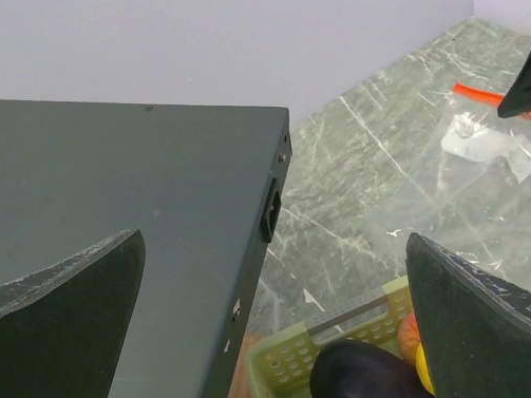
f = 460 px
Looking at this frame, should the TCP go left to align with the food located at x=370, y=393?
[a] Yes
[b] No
[b]
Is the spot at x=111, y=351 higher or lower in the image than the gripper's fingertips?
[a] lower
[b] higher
[a]
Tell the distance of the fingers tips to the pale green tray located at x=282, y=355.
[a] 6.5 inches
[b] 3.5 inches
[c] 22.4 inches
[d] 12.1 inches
[d]
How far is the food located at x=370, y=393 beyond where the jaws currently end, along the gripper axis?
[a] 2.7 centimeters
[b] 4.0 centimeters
[a]
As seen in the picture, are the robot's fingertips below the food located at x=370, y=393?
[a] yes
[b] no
[b]
